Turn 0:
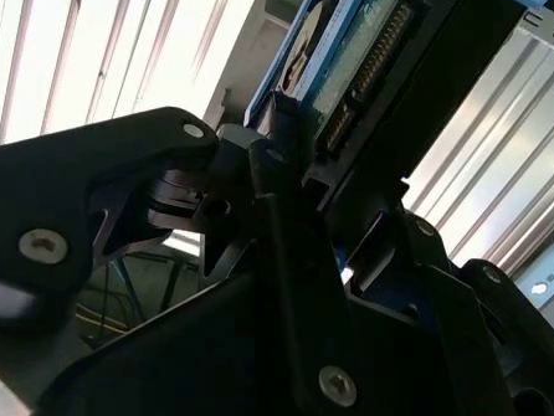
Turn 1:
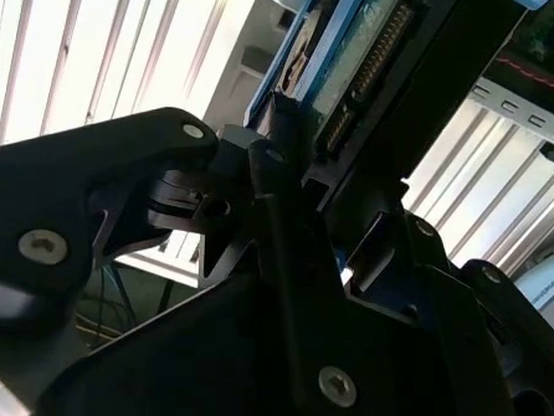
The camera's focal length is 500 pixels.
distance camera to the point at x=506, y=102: 11.8 inches
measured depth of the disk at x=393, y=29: 4.5 inches
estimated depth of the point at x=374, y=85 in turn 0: 4.5 inches
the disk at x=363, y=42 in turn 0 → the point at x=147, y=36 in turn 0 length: 14.9 inches
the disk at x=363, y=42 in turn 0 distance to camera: 4.9 inches
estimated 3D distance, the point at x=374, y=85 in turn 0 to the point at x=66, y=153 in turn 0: 2.7 inches
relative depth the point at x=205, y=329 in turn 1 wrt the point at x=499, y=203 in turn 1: -18.8 inches
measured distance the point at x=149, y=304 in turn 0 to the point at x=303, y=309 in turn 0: 71.4 inches
